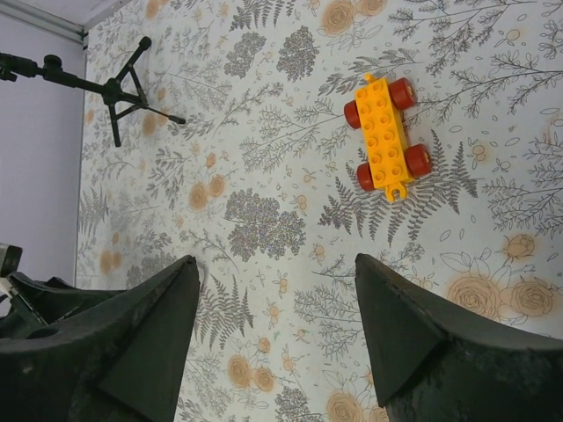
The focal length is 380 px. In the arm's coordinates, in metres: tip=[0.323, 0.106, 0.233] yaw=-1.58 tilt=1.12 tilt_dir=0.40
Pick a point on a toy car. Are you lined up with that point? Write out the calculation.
Toy car: pixel (398, 164)
Where the gripper would land if it went straight down: (448, 255)
Gap right in the picture: about -0.030 m
Gap up in the picture: about 0.078 m
Picture right, in the arm's axes = (cos(yaw), sin(yaw)) = (cos(-1.58), sin(-1.58)) = (-0.009, -1.000)
Picture up, in the arm's axes = (-sin(yaw), cos(yaw)) = (1.000, -0.009)
Move = gap right * picture right + gap up * picture up = -0.030 * (-0.009, -1.000) + 0.078 * (1.000, -0.009) = (0.078, 0.029) m
New position = tip + move = (0.323, 0.106) + (0.078, 0.029) = (0.401, 0.135) m
Distance to move = sqrt(0.078^2 + 0.029^2) = 0.083 m
Lined up (within 0.02 m)? 0.083 >= 0.02, so no
